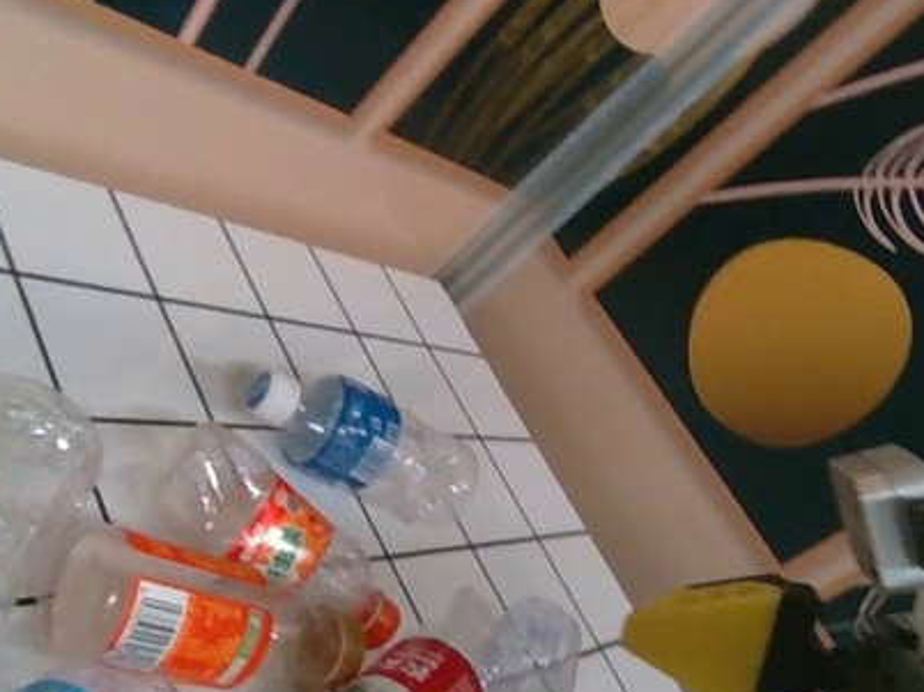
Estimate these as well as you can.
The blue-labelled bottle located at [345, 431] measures 6.1 centimetres across.
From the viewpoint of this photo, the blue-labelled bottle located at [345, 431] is 54.5 centimetres away.
